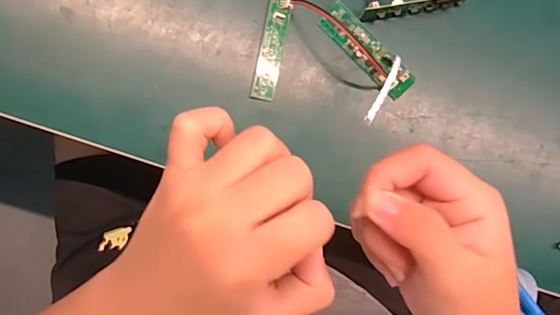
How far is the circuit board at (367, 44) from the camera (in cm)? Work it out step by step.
Opposite edges: (329, 10), (407, 91)
True span ≈ 8.4 cm
Span in the image = √((407 - 329)² + (91 - 10)²) = 112 px
Focal length ≈ 440 px
Depth = focal length × true span / span in the image = 440 × 8.4 / 112 = 33.0 cm
